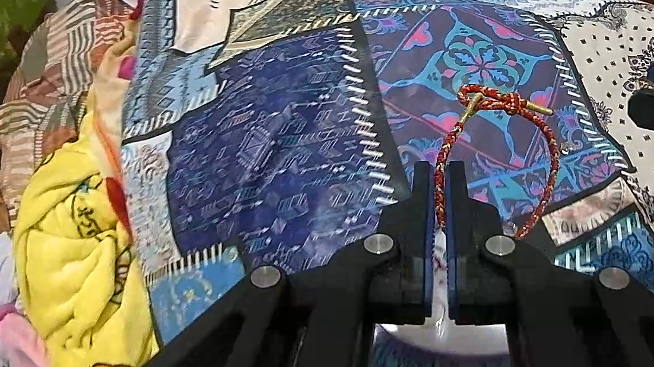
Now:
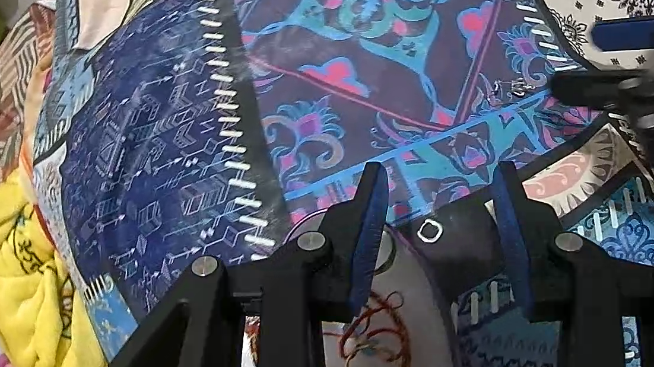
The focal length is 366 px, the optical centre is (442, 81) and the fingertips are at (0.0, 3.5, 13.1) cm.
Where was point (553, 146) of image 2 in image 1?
[584, 187]
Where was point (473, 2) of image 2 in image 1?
[540, 86]
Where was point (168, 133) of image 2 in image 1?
[313, 145]
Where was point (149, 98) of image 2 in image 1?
[298, 116]
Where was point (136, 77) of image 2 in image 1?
[285, 97]
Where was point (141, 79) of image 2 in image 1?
[290, 100]
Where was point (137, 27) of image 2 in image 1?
[277, 55]
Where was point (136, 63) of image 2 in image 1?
[284, 86]
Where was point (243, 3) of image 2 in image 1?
[378, 59]
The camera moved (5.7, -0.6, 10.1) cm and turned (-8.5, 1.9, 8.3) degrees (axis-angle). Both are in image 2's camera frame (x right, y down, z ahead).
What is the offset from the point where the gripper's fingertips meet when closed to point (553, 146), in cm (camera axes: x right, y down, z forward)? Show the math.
Match in image 1: (584, 187)
Lens distortion: too large to triangulate
Estimated depth ≈ 18.9 cm
Right of the camera ≈ 6.0 cm
Down from the camera ≈ 3.5 cm
Offset = (right, down, depth) − fingertips = (6.0, 3.5, 18.9) − (0.0, 3.5, 13.1) = (6.0, 0.0, 5.8) cm
Between the fingers? no
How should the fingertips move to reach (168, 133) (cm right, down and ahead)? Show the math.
Match in image 1: (313, 145)
Lens distortion: too large to triangulate
Estimated depth ≈ 16.4 cm
Right of the camera ≈ -15.6 cm
Down from the camera ≈ 3.0 cm
Offset = (right, down, depth) − fingertips = (-15.6, 3.0, 16.4) − (0.0, 3.5, 13.1) = (-15.6, -0.5, 3.3) cm
Between the fingers? no
